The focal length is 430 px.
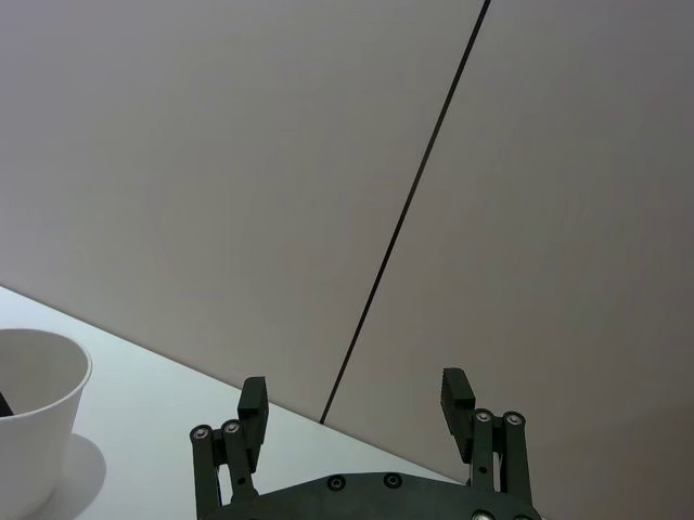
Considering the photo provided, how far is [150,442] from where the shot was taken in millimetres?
425

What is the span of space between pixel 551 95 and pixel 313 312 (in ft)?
1.117

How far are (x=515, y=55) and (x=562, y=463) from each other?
1.538 feet

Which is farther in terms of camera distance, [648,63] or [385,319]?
[385,319]

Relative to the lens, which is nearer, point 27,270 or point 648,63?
point 648,63

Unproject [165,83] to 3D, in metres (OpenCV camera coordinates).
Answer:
(-0.199, -0.191, 0.458)

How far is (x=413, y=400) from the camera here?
52.6 centimetres

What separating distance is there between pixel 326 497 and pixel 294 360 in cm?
45.0

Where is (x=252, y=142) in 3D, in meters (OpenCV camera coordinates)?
(-0.106, -0.129, 0.463)

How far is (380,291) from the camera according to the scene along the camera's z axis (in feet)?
1.616

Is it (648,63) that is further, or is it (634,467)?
(634,467)

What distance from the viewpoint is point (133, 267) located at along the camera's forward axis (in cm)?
53.1

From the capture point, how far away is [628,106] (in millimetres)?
394

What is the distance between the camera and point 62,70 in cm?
47.0

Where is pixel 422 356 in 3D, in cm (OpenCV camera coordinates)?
(8.7, 11.5, 50.7)

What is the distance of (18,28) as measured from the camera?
0.463m

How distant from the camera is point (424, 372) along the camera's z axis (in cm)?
51.3

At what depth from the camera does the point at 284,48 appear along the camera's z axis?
0.429 metres

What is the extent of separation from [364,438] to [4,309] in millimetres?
483

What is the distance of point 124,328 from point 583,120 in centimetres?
58.6

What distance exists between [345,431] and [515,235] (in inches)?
12.88
